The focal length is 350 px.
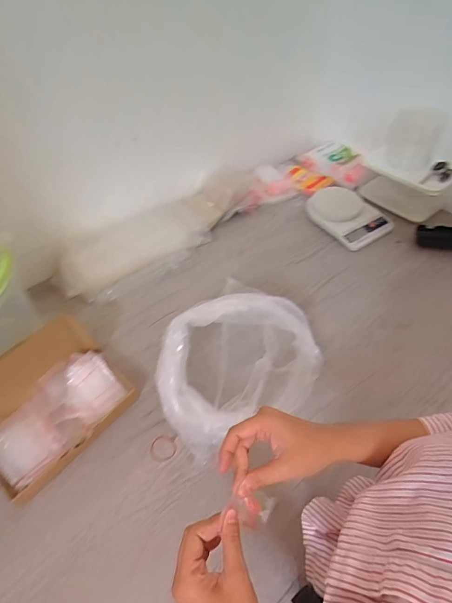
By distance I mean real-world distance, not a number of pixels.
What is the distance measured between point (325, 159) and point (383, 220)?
0.25 meters

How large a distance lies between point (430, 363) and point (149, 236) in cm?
58.4

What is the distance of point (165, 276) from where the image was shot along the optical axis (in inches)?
28.34

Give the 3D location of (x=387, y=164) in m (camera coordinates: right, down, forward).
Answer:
(0.416, -0.355, 0.903)

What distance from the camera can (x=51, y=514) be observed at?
46.1 cm

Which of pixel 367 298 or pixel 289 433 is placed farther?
pixel 367 298

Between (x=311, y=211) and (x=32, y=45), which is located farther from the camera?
(x=311, y=211)

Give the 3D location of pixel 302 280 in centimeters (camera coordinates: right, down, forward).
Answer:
(15.2, -4.1, 69.4)

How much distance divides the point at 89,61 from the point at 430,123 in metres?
0.64

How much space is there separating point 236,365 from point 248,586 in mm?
314

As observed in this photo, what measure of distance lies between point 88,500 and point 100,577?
0.295 ft

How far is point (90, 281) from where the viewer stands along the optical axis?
677 millimetres

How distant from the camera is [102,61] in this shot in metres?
0.55

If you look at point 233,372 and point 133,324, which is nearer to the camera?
point 233,372

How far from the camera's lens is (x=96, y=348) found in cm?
58.8

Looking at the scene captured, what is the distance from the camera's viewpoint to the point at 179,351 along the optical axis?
46.9 centimetres

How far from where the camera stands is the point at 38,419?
51.2 centimetres

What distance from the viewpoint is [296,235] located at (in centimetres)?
79.2

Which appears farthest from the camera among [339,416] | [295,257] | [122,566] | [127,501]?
[295,257]

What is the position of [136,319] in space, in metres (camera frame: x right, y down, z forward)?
(-0.167, 0.035, 0.657)

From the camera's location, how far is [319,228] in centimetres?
79.6

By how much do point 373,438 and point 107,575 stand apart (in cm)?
34.7

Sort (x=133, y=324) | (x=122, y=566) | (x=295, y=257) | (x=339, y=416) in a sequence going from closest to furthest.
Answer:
1. (x=122, y=566)
2. (x=339, y=416)
3. (x=133, y=324)
4. (x=295, y=257)
